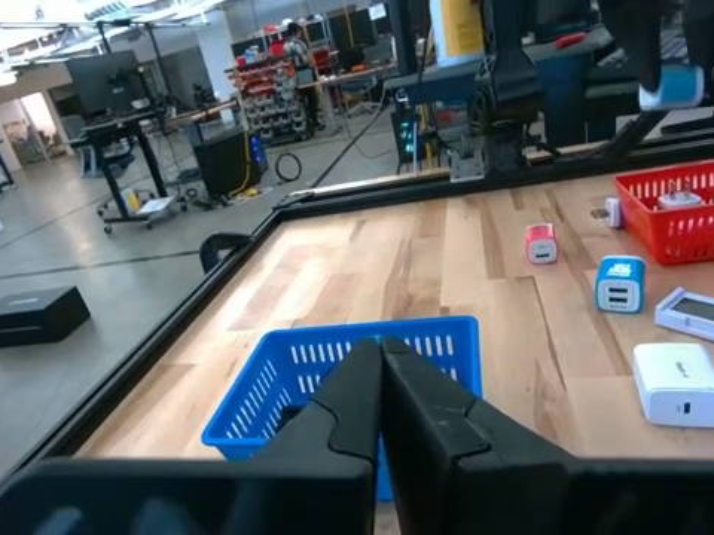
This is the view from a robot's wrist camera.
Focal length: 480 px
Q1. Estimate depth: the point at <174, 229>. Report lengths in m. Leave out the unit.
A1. 3.875

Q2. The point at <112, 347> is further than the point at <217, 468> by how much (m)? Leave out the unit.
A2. 2.272

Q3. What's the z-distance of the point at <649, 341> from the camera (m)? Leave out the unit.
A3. 0.349

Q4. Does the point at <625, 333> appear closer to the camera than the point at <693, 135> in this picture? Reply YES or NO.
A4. YES

